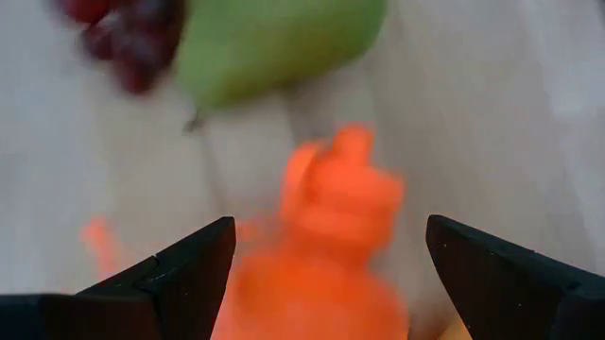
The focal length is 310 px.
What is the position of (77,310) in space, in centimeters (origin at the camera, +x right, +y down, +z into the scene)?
(-3.1, 1.9, 4.1)

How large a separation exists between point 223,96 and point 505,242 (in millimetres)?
119

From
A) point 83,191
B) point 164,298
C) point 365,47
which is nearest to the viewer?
point 164,298

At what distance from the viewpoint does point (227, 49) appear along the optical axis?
4.80 inches

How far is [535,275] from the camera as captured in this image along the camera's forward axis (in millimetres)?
63

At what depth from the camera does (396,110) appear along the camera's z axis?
6.53 inches

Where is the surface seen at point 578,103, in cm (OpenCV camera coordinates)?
(15.3, -3.9, 17.0)

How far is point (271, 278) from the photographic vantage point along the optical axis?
0.397ft

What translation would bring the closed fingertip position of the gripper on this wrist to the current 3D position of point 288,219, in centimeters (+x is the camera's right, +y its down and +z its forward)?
(-1.6, -0.1, 1.1)

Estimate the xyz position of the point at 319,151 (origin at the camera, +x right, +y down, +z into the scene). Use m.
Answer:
(0.006, -0.008, 0.122)

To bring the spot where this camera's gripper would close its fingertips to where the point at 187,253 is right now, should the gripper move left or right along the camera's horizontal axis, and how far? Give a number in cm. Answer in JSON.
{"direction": "left", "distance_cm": 3.9}

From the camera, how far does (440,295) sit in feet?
0.537

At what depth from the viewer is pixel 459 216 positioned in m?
0.165

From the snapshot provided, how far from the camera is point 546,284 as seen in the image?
6.1cm

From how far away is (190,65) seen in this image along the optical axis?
0.134m

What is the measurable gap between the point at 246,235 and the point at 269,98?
0.074 metres

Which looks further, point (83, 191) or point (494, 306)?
point (83, 191)

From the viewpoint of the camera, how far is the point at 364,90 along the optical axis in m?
0.166

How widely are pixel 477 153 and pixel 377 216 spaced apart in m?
0.091

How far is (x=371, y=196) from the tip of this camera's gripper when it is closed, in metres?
0.018

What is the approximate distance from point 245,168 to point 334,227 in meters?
0.069

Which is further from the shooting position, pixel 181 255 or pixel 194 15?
pixel 194 15

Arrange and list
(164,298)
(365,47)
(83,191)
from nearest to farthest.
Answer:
(164,298)
(365,47)
(83,191)

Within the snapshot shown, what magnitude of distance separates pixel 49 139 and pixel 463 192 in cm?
22.3

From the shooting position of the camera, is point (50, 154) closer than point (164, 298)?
No

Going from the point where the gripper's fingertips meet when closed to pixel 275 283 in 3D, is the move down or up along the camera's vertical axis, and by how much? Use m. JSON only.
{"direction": "down", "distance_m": 0.024}

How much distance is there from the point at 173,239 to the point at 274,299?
72 millimetres
